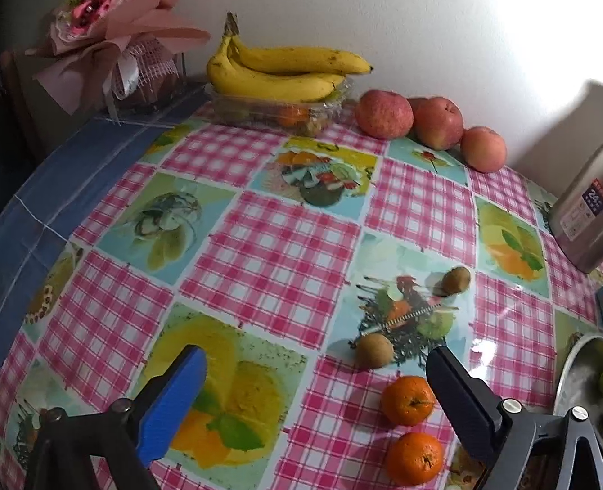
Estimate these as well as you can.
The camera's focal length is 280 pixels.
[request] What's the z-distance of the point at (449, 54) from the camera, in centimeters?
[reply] ~28 centimeters
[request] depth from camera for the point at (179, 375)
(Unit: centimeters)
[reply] ~8 centimeters
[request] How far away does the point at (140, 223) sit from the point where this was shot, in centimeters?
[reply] ~25 centimeters
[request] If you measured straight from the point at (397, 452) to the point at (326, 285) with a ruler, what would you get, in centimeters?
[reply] ~14 centimeters
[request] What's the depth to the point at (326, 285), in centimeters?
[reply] ~22 centimeters
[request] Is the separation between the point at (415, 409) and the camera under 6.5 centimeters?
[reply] no
